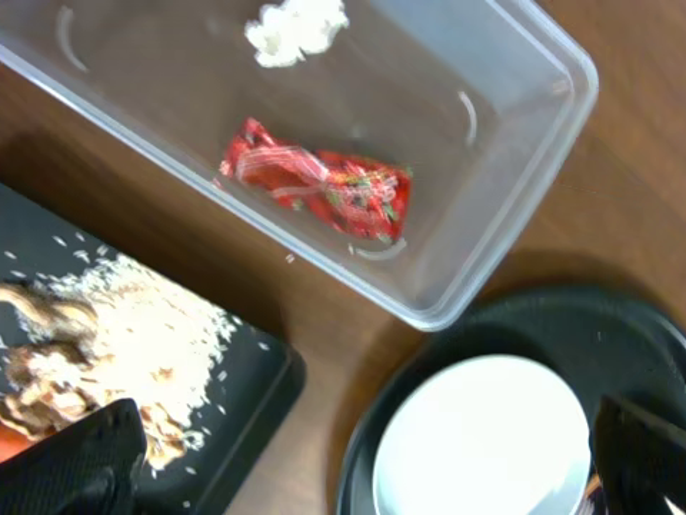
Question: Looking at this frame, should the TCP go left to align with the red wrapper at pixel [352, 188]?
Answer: Yes

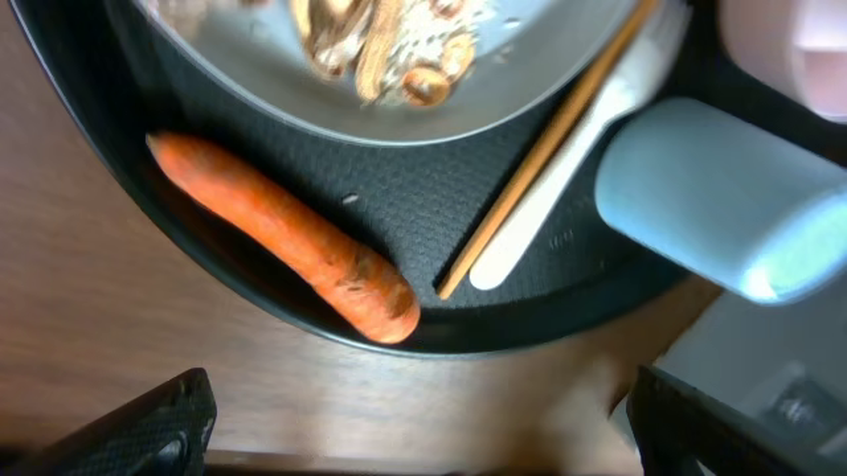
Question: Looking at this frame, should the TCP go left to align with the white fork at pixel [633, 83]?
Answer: No

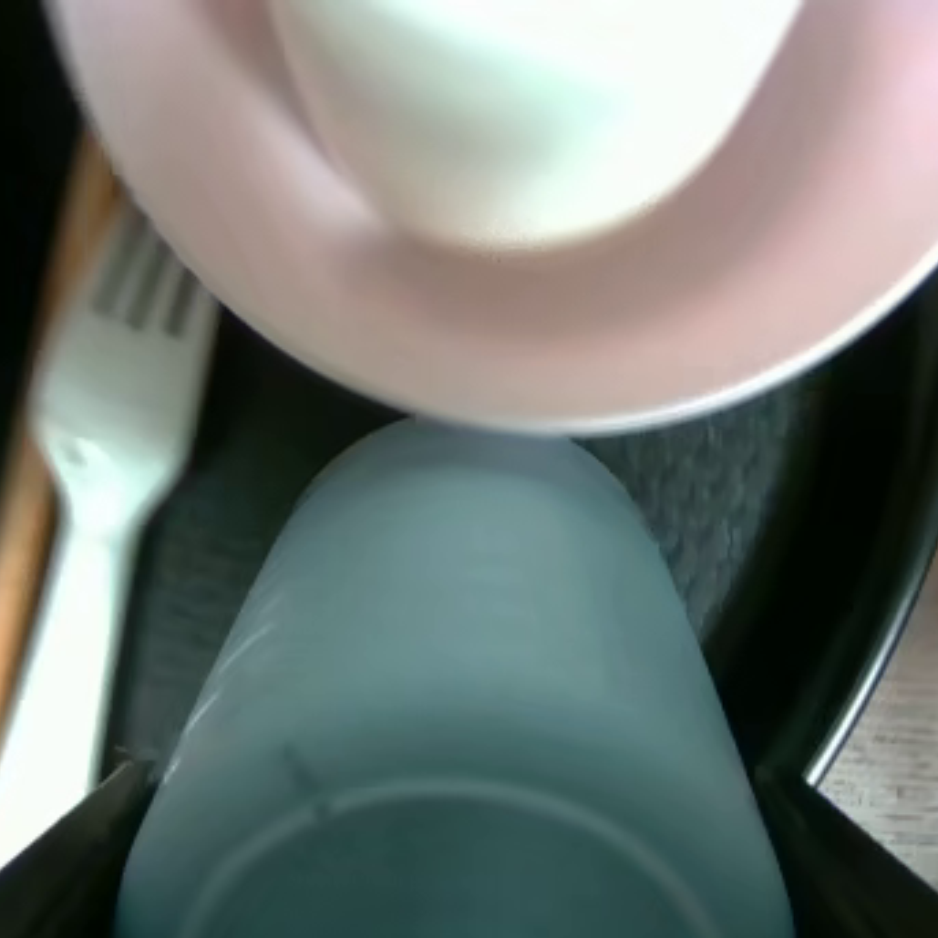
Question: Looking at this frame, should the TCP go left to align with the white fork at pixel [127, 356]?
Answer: Yes

